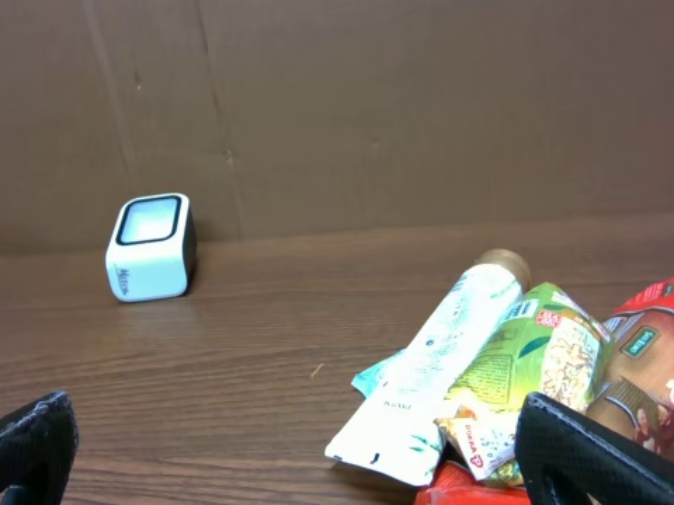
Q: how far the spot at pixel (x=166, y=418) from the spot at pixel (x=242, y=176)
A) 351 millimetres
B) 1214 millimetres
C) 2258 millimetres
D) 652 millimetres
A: A
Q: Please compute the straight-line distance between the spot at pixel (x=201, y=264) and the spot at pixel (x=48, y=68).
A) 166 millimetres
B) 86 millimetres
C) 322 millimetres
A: C
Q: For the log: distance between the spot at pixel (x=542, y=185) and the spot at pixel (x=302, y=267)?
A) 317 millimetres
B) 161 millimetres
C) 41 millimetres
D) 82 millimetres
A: A
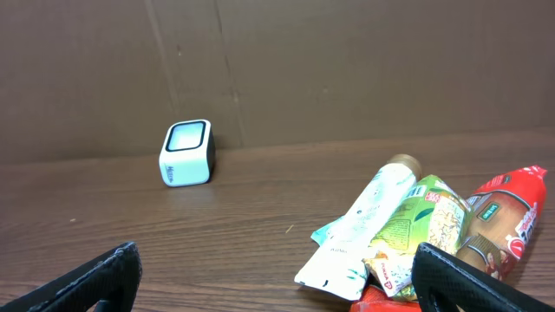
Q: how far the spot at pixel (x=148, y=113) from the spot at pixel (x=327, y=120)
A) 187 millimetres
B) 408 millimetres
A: B
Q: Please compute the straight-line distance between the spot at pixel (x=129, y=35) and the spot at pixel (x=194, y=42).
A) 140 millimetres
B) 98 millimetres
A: A
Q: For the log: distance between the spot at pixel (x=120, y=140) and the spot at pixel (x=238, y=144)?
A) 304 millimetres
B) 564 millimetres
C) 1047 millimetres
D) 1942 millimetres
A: A
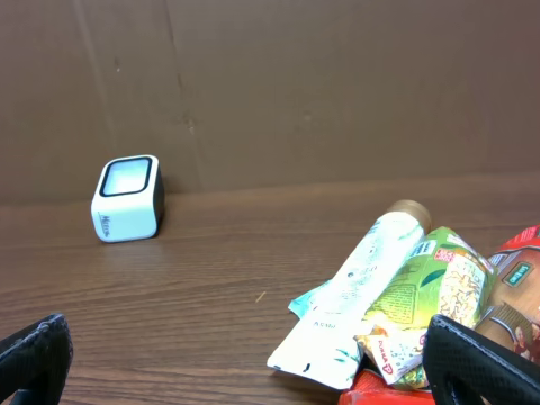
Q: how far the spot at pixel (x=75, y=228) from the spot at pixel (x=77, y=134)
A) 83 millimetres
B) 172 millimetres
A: B
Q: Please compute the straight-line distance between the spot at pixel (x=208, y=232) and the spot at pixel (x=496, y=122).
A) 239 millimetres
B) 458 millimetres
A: B
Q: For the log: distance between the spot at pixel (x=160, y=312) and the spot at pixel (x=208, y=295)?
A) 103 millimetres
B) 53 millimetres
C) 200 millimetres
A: B
